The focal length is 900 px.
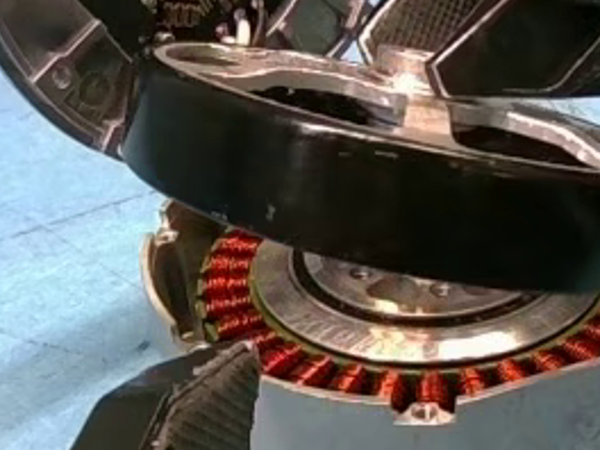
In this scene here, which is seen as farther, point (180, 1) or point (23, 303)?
point (23, 303)

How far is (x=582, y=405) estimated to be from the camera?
11.0 centimetres

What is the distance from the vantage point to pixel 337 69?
11.9cm

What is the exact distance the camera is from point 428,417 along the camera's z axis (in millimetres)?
110

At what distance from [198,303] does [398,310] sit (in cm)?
3.3

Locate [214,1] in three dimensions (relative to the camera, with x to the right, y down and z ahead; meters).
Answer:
(-0.014, -0.039, 0.158)

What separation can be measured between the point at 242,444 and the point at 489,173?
0.143 ft

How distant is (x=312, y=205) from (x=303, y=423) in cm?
3.5

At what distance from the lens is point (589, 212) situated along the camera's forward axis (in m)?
0.092

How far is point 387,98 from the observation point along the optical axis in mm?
113

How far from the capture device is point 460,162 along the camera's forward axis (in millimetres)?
87

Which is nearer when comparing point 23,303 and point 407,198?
point 407,198

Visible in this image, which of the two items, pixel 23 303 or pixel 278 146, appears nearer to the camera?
pixel 278 146

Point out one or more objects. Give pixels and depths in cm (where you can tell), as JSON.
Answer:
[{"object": "motor housing", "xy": [455, 419], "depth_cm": 10.6}, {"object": "copper windings", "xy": [503, 371]}]

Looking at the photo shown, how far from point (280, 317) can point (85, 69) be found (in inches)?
1.86

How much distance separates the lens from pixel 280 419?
0.115 meters

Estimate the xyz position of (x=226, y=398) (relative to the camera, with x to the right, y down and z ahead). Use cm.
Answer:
(-0.8, 1.9, 9.8)

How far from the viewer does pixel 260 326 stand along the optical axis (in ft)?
0.443
